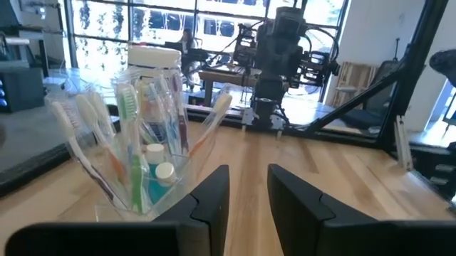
### How big is the gap between the gripper tips and the toothbrush located at (x=127, y=102), in metres?
Approx. 0.160 meters

